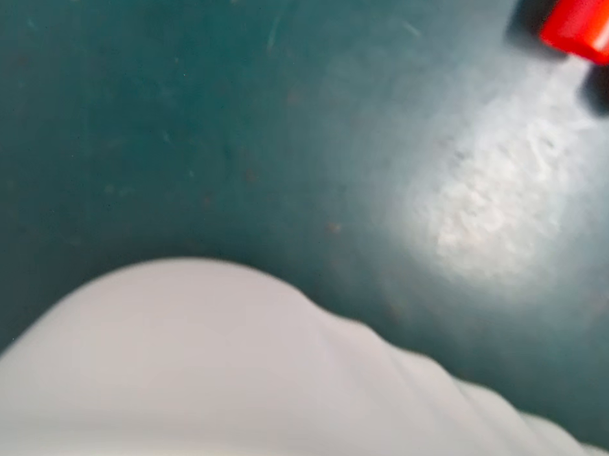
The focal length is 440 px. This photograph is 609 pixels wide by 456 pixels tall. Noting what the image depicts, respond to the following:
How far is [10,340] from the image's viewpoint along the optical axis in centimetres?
8.8

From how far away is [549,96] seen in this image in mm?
92

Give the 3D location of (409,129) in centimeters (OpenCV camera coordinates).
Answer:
(2.0, -1.9, 8.9)

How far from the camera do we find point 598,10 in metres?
0.08

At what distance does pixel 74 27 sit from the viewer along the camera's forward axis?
0.07 meters

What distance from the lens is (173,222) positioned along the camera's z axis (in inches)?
3.41

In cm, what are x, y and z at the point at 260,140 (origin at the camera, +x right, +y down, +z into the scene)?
(-0.9, -1.7, 8.5)

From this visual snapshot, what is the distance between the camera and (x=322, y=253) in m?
0.09

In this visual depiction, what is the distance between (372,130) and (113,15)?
0.05 metres

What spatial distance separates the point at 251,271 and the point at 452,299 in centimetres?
4.4

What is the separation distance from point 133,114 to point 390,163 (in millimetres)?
52

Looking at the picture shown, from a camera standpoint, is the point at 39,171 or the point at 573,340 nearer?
the point at 39,171

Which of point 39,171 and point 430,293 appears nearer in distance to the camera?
point 39,171

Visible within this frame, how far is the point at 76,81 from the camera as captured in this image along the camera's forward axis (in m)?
0.08

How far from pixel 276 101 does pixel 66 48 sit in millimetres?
41

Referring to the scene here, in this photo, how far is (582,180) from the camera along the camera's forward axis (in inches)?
3.86

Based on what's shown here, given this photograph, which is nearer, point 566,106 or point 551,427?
point 566,106

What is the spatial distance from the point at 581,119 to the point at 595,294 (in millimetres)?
37

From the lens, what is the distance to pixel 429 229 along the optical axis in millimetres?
96

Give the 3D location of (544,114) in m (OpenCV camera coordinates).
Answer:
(0.047, -0.022, 0.093)
